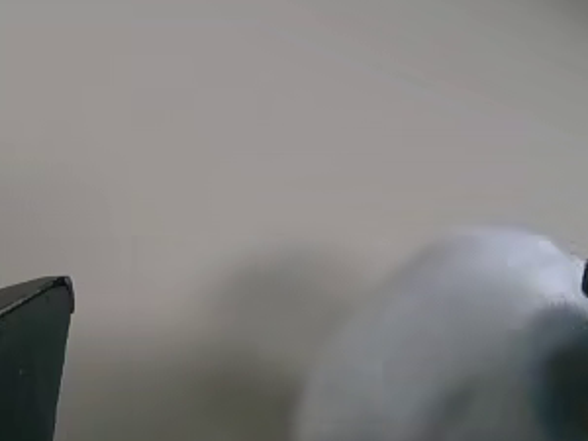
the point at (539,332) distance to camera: 10 cm
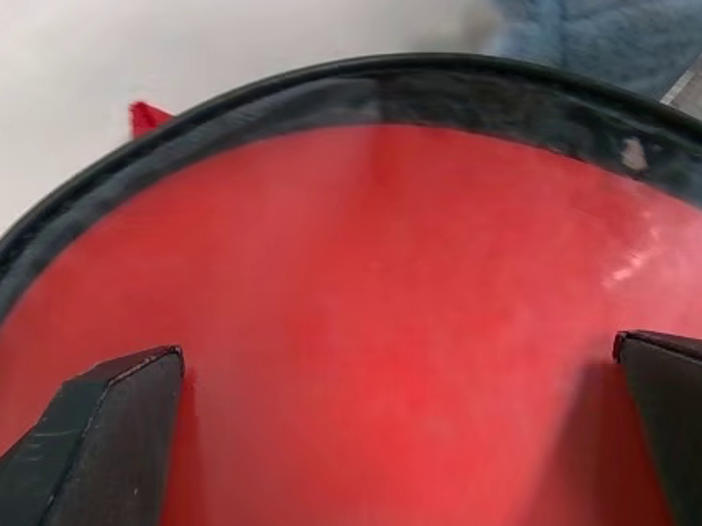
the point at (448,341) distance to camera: 11 cm
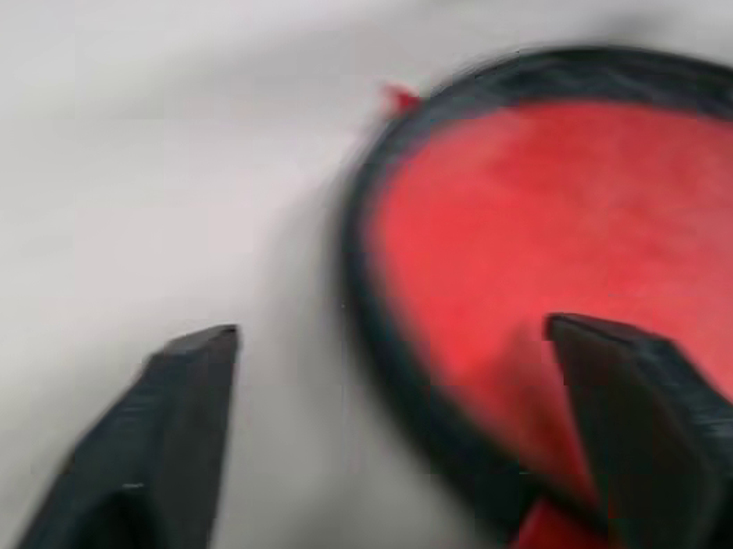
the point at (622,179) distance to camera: 15 cm
